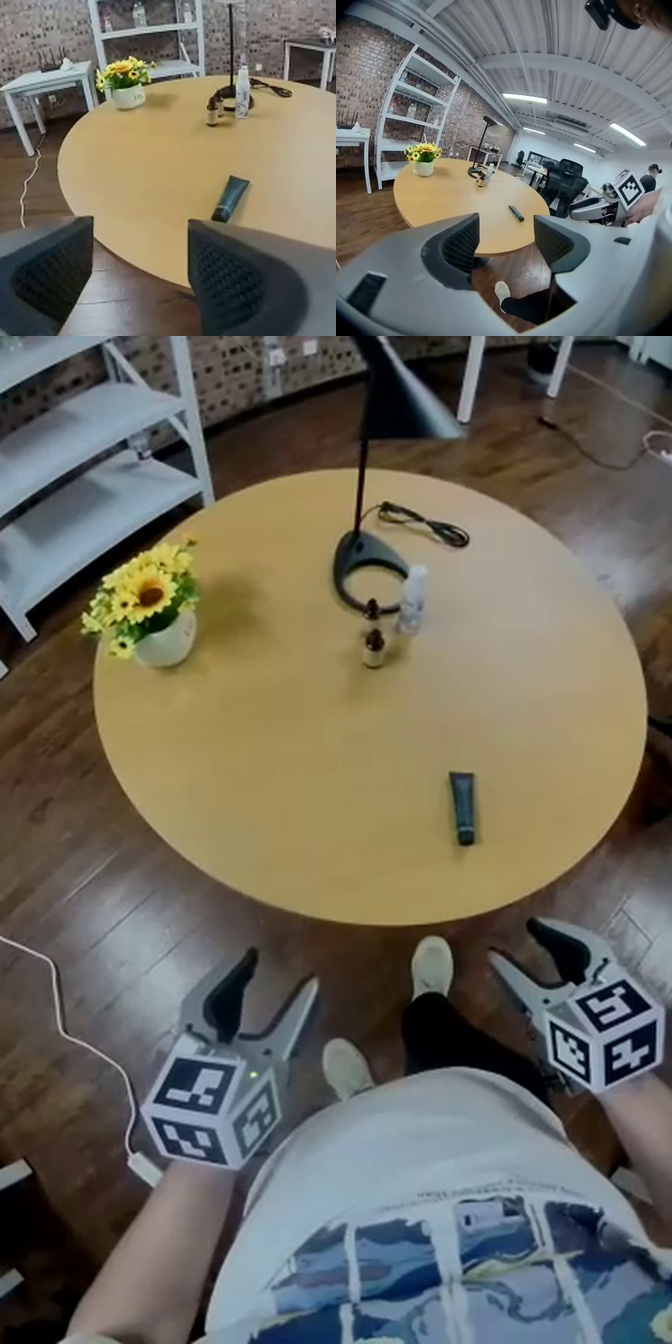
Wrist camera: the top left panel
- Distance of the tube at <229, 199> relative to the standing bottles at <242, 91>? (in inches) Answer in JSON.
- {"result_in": 13.9}
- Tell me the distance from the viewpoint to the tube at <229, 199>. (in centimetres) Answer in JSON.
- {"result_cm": 33.5}
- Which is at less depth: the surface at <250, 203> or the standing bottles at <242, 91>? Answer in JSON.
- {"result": "surface at <250, 203>"}
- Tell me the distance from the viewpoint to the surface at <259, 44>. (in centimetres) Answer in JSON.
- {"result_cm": 242.6}
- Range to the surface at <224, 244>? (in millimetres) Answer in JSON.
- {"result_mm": 82}
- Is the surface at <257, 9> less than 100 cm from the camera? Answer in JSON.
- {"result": false}
